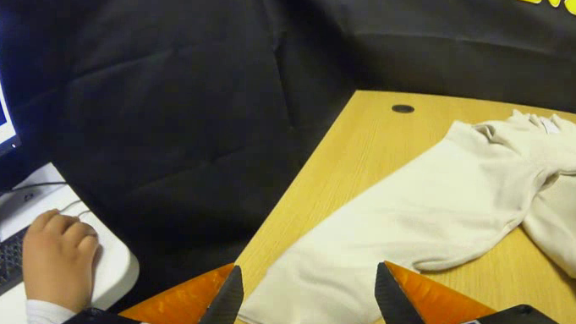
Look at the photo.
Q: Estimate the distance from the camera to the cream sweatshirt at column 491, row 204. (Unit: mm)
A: 249 mm
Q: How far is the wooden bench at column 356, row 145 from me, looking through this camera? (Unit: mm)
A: 438 mm
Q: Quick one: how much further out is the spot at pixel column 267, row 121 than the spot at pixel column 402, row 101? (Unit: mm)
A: 181 mm
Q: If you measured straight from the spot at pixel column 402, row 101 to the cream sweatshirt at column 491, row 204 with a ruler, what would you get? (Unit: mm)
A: 415 mm
